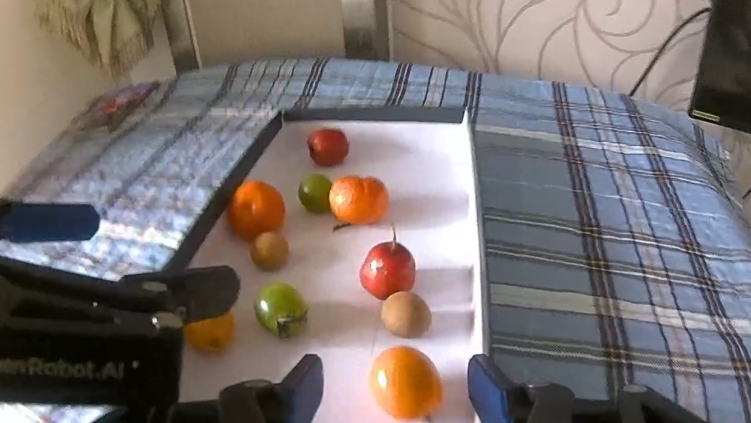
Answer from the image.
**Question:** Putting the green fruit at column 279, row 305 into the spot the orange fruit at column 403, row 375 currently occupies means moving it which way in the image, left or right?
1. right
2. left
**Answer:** 1

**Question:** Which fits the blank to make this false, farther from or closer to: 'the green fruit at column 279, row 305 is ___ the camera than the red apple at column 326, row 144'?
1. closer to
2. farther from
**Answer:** 2

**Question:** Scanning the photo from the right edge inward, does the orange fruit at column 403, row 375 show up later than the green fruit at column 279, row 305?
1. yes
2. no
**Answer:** 2

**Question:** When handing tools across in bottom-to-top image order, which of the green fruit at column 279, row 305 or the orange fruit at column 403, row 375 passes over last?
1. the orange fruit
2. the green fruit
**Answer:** 2

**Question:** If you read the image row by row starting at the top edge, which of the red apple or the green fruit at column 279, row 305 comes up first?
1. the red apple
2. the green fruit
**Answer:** 1

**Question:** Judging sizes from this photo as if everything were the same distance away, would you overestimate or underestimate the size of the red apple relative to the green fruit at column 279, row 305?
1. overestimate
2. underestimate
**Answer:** 2

